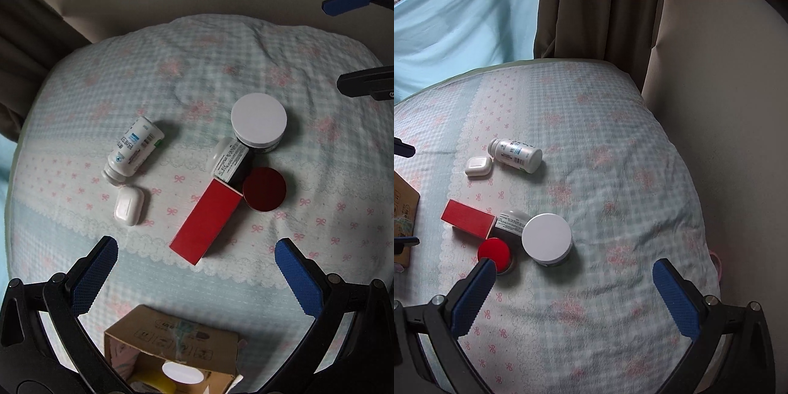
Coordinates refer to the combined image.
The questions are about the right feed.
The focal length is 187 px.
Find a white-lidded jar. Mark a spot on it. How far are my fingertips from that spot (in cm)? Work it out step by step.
Where the fingertips would meet: pixel (574, 259), depth ≈ 12.9 cm
White-lidded jar: pixel (547, 238), depth ≈ 24.3 cm
Ahead = object depth - fingertip depth = 24.3 - 12.9 = 11.4 cm
Right of the fingertips ≈ -3.5 cm
Down from the fingertips ≈ 0.4 cm
Distance = √(ahead² + right² + down²) = √(11.4² + (-3.5)² + 0.4²) = 11.9 cm
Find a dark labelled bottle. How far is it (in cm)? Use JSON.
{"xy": [510, 222], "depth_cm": 25.7}
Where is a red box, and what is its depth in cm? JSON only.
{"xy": [468, 222], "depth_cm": 26.3}
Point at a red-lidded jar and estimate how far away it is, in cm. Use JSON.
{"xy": [493, 251], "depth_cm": 24.8}
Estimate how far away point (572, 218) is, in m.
0.307
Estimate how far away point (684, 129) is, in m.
0.503
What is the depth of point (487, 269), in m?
0.097
